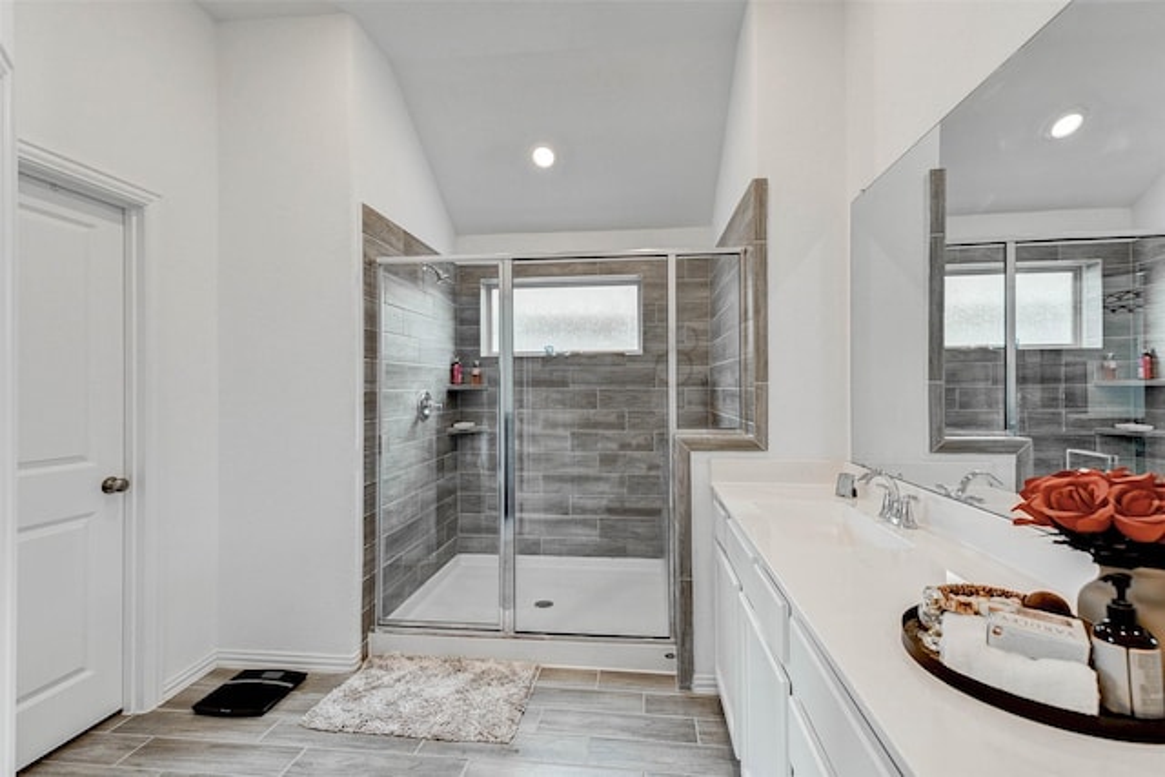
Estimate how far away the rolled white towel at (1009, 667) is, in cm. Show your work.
Edges: (942, 632), (1100, 703)
Actual size ~ 23.7 cm
Size in pixels = sqrt((1100 - 942)**2 + (703 - 632)**2) = 173 px
Focal length ~ 570 px
Distance from the camera = focal length * actual size / size in pixels = 570 * 23.7 / 173 = 78.1 cm
